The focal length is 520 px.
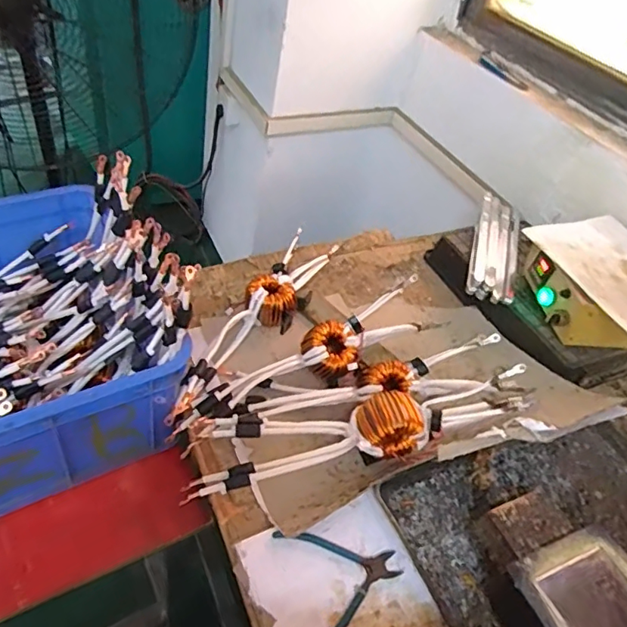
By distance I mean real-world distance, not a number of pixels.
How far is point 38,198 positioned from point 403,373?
0.642m

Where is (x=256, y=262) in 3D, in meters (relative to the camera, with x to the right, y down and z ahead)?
(-0.114, -0.098, 0.995)

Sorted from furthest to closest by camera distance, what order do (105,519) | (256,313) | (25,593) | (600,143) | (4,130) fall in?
(4,130), (600,143), (256,313), (105,519), (25,593)

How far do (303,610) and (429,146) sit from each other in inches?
49.65

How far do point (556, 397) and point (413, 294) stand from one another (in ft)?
1.024

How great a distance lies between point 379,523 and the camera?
0.655 meters

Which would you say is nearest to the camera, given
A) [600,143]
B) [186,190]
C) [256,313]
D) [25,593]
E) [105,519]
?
[25,593]

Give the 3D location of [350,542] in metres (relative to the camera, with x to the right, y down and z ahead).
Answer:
(0.043, 0.278, 0.634)

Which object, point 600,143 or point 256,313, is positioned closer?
point 256,313

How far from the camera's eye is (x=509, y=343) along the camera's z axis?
0.909 meters

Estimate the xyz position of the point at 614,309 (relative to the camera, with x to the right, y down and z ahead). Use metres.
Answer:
(0.441, -0.005, 0.823)

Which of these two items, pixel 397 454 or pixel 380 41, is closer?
pixel 397 454

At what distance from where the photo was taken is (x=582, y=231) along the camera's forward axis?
96.8 centimetres

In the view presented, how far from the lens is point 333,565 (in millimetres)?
612

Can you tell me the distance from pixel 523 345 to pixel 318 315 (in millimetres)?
344

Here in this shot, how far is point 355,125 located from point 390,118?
111 millimetres

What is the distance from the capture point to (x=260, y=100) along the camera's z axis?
4.511 ft

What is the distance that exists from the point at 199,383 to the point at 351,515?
0.275 metres

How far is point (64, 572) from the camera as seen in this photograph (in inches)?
24.53

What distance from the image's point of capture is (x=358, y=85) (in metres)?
1.385

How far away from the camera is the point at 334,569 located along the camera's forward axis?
609 mm

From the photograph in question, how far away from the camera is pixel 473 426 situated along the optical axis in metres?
0.768

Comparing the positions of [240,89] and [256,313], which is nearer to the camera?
[256,313]
